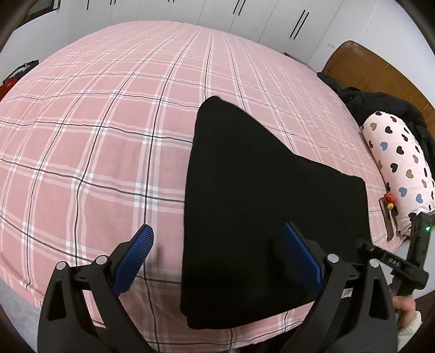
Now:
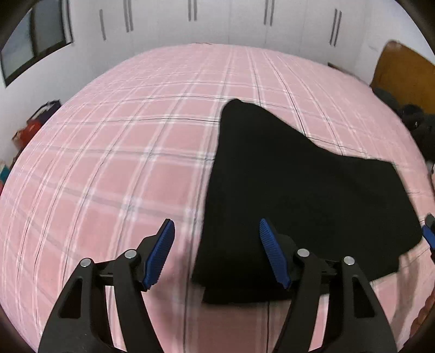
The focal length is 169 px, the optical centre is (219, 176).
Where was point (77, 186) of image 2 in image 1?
[102, 68]
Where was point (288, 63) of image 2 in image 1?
[243, 43]
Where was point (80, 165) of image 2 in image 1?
[102, 62]
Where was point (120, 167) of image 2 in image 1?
[135, 61]
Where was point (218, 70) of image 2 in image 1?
[191, 37]
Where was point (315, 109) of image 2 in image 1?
[252, 62]
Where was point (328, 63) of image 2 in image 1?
[285, 53]
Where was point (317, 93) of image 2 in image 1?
[258, 58]
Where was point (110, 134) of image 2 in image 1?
[123, 52]
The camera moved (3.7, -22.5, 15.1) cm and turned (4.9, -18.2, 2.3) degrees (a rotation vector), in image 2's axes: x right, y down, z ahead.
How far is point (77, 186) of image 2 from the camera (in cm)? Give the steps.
Match in image 1: (102, 68)
Lens distortion: too large to triangulate
Depth ≈ 18.6 cm
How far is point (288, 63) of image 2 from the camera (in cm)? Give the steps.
Match in image 1: (243, 43)
Lens distortion: too large to triangulate
Depth ≈ 59.6 cm
